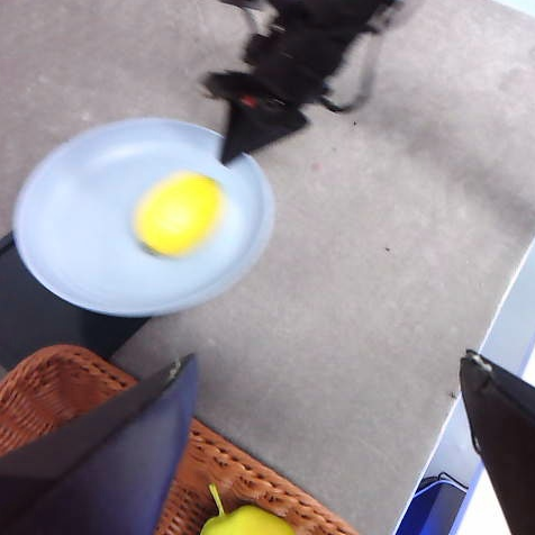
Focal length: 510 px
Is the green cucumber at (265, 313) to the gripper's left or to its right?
No green cucumber in view, so I can't say.
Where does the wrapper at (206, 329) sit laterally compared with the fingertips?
I can't see the wrapper here.
Find a plate. Give the pixel, then the depth in cm.
(99, 244), 49.8 centimeters
At which pixel can you see a wicker basket, and how far away, in cm?
(30, 406), 38.5 centimeters
